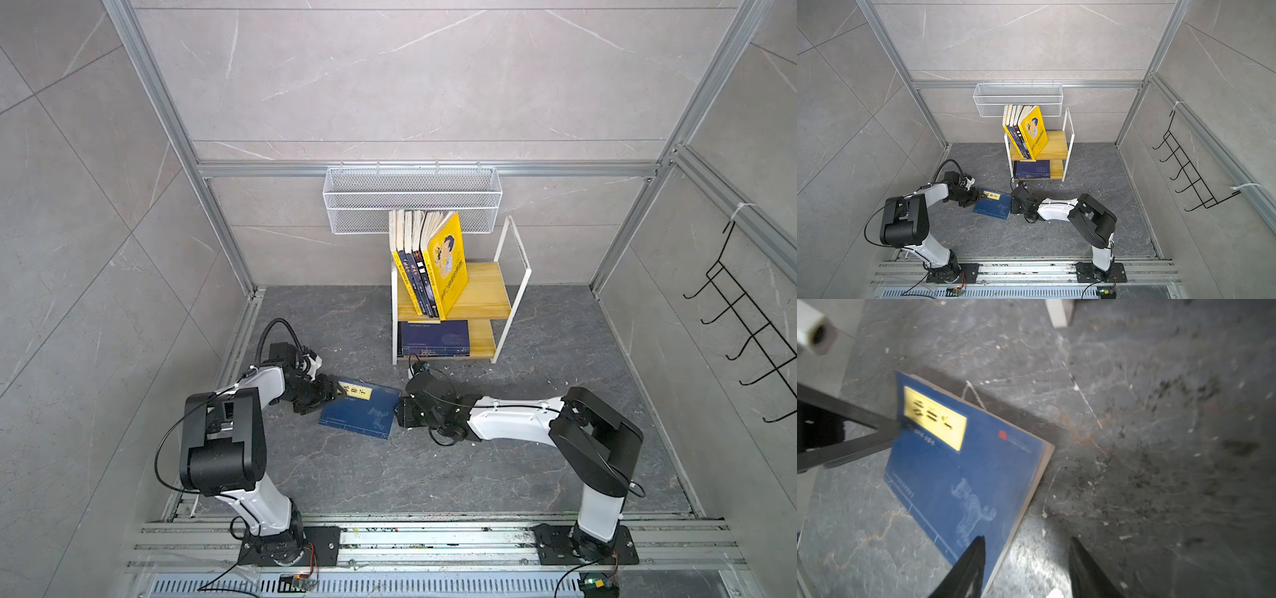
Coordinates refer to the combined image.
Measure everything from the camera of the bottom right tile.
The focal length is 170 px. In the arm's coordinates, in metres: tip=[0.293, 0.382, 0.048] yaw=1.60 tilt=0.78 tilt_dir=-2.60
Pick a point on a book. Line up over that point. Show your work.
Book: pixel (965, 467)
Going straight down, the gripper lands at: (1044, 529)
Error right in the picture ≈ -0.067 m
Error up in the picture ≈ 0.045 m
Picture right, in the arm's axes = (cos(yaw), sin(yaw)) = (cos(1.60), sin(1.60)) = (-0.029, 1.000)
Picture up, in the arm's axes = (-sin(yaw), cos(yaw)) = (-1.000, -0.029)
Move = error right * picture right + error up * picture up = -0.067 * (-0.029, 1.000) + 0.045 * (-1.000, -0.029) = (-0.043, -0.068) m
Target = tip + move = (0.293, 0.382) + (-0.043, -0.068) = (0.250, 0.314) m
Distance to move = sqrt((-0.043)^2 + (-0.068)^2) = 0.080 m
Lined up before the move (within 0.02 m)? 0.080 >= 0.02, so no
